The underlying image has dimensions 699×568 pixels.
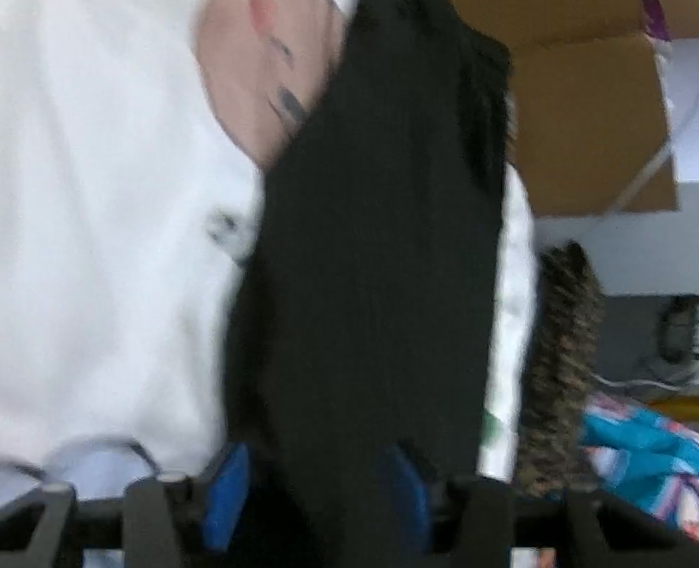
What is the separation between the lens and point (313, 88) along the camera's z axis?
296 mm

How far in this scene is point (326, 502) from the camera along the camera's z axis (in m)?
0.264

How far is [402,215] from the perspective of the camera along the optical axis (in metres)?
0.342

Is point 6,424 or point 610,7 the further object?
point 610,7

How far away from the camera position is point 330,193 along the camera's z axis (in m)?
0.263

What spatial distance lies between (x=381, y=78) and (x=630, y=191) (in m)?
0.412

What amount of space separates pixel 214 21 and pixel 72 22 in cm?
7.8

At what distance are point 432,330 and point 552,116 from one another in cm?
34.0

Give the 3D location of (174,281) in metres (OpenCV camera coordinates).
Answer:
(-0.070, -0.002, 0.205)

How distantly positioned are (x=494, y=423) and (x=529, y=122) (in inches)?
13.62

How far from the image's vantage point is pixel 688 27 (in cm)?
66.3

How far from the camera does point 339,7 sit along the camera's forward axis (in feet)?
1.065

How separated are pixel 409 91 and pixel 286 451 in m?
0.245

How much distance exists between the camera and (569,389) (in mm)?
560

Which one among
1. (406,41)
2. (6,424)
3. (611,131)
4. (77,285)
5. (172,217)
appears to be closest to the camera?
(6,424)

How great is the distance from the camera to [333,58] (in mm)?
316

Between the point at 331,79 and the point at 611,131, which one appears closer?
the point at 331,79

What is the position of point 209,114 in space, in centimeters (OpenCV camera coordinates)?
(-6.3, -7.8, 22.7)

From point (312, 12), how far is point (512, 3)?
0.293 m

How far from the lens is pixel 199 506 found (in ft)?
0.307

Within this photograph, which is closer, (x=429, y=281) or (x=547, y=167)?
(x=429, y=281)

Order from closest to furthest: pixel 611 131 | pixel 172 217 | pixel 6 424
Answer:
1. pixel 6 424
2. pixel 172 217
3. pixel 611 131

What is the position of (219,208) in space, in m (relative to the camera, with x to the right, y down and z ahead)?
(-0.057, -0.034, 0.227)
